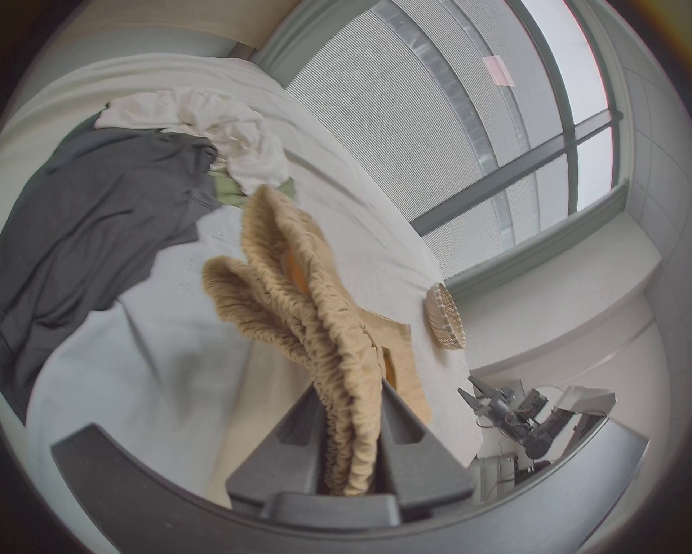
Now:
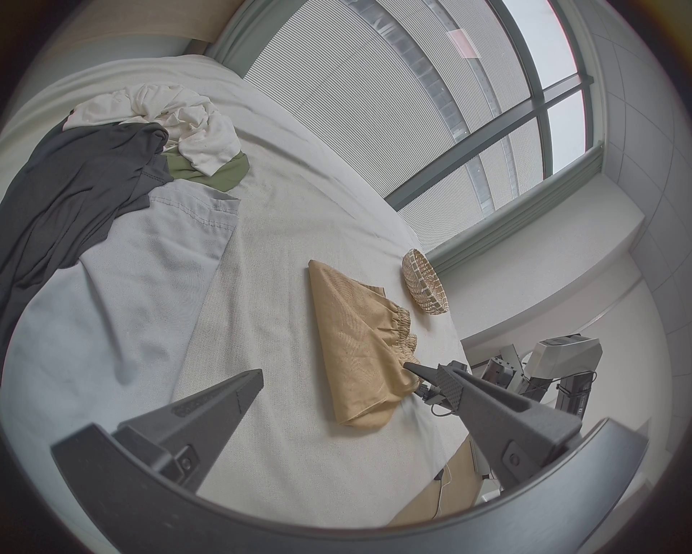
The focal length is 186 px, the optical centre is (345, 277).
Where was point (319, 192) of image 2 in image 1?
[356, 220]
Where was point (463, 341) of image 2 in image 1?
[472, 371]
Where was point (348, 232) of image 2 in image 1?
[381, 264]
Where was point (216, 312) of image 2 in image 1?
[265, 355]
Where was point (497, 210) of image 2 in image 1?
[519, 243]
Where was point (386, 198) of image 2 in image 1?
[412, 223]
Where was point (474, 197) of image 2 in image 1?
[498, 229]
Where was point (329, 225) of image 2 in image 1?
[364, 257]
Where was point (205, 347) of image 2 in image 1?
[254, 391]
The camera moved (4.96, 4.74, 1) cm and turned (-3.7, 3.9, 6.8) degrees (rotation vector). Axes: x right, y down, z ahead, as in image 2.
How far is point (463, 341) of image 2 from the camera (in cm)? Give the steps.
Same point in image 1: (472, 371)
Lens distortion: too large to triangulate
Estimated depth ≈ 173.5 cm
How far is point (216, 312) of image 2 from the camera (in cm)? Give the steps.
Same point in image 1: (265, 355)
Lens distortion: too large to triangulate
Estimated depth ≈ 17.9 cm
